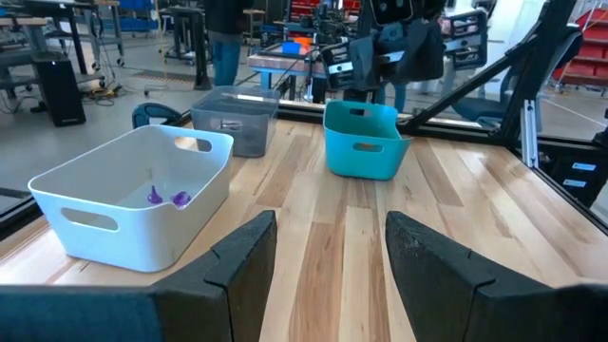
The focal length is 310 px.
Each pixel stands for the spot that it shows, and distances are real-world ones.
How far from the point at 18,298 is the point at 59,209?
1.021 ft

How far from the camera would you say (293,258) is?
0.340 meters

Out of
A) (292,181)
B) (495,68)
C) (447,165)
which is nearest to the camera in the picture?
(292,181)

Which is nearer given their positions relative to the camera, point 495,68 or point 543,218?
point 543,218

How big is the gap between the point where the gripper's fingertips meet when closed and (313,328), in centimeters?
19.6

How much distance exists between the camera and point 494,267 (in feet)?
0.220

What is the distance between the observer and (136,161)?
16.60 inches

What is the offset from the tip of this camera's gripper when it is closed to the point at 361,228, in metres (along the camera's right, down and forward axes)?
(0.062, 0.052, 0.290)

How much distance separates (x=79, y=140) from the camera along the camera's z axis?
8.788 ft

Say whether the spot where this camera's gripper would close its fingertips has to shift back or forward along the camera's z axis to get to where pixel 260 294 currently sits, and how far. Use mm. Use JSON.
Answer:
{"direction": "back", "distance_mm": 27}

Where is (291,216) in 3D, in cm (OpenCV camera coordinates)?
(-2.0, 5.6, 41.1)

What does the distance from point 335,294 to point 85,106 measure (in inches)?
163.15

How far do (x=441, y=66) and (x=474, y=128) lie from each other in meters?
0.512

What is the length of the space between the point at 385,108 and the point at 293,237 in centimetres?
38.7

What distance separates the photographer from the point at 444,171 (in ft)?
1.882

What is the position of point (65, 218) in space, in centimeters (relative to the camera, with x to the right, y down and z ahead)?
(-22.5, 4.1, 28.4)

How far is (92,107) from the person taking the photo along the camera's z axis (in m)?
3.450

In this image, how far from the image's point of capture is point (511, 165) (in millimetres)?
621

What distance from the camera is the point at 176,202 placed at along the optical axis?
40.6cm

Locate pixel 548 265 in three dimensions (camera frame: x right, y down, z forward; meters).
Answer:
(0.287, 0.109, 0.360)

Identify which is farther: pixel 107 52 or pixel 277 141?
pixel 107 52

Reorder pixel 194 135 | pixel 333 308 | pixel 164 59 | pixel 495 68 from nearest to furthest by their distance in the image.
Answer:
pixel 333 308
pixel 194 135
pixel 495 68
pixel 164 59

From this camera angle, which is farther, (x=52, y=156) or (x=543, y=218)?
(x=52, y=156)

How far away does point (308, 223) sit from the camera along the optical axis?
0.399m

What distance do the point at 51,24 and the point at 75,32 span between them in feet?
0.875

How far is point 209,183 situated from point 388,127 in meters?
0.413

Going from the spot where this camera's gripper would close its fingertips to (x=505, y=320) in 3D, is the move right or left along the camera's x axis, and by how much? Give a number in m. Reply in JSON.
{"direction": "right", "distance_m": 0.024}
